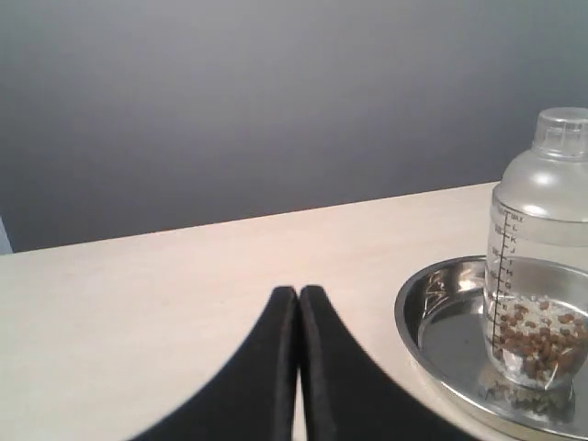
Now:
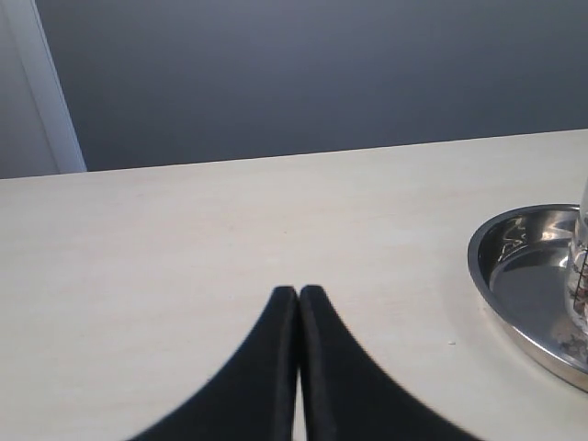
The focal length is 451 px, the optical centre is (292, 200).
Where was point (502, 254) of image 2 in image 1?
[425, 308]
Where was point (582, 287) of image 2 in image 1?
[498, 334]
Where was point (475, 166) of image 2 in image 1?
[398, 223]
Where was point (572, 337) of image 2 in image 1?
[496, 383]
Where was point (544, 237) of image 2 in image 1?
[462, 288]
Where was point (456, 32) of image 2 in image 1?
[371, 100]
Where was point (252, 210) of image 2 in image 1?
[185, 283]
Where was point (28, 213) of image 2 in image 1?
out of view
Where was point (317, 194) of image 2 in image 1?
[251, 260]
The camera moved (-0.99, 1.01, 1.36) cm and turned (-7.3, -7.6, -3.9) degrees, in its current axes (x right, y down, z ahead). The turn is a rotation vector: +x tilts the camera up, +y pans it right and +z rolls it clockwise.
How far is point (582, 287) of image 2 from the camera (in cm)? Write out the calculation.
Match in image 1: (498, 334)
Lens distortion: small
With the camera's turn undone = (498, 334) rotated by (7.3, 7.6, 3.9) degrees = (559, 297)
Disparity in x = 559 − 582 = -23 px
Pixels from centre = 559 − 292 = 267 px
Depth = (focal length × move right − pixels from centre × move ahead) ÷ disparity = (451 × (-0.99) − 267 × 1.36) ÷ (-23) = (-446.49 − 363.12) ÷ (-23) = -809.61 ÷ (-23) = 35.2 cm
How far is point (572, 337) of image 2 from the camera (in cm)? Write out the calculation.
Match in image 1: (496, 383)
Lens distortion: small
With the camera's turn undone = (496, 383) rotated by (7.3, 7.6, 3.9) degrees = (550, 345)
Disparity in x = 550 − 572 = -22 px
Pixels from centre = 550 − 292 = 258 px
Depth = (focal length × move right − pixels from centre × move ahead) ÷ disparity = (451 × (-0.99) − 258 × 1.36) ÷ (-22) = (-446.49 − 350.88) ÷ (-22) = -797.37 ÷ (-22) = 36.2 cm
